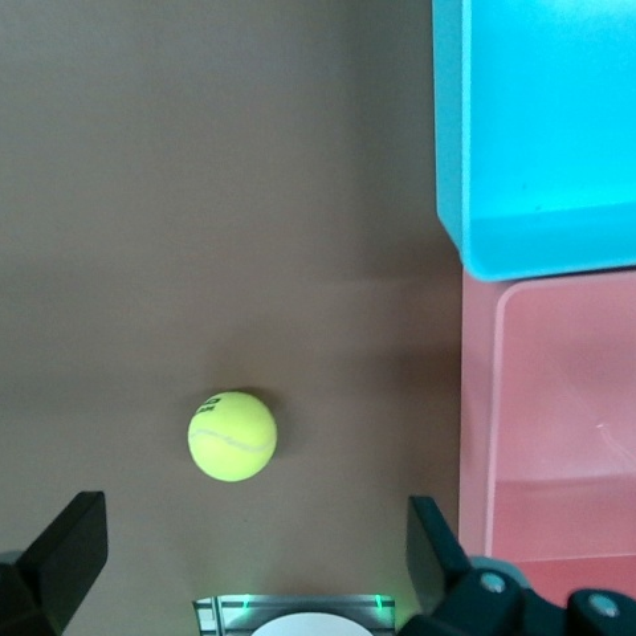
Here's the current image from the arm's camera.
**Is the arm lined up on the yellow-green tennis ball at pixel [231, 429], give or take 0.033 metres?**
No

**Give the horizontal offset in the image from the fingertips to the blue bin at pixel [575, 105]. Report lengths in m.**
right 0.196

**In the wrist-mounted camera's frame, is an up or a down shift needed to point at the blue bin at pixel [575, 105]?**
up

**how far away is the yellow-green tennis ball at pixel [231, 429] from the camera in this shot
Report lengths in m. Number only.**
0.380

**0.45 metres forward along the gripper axis — would that still leave it short of the pink bin at pixel [587, 489]?**
No

**Say whether the pink bin at pixel [587, 489] is left of the gripper.**
No

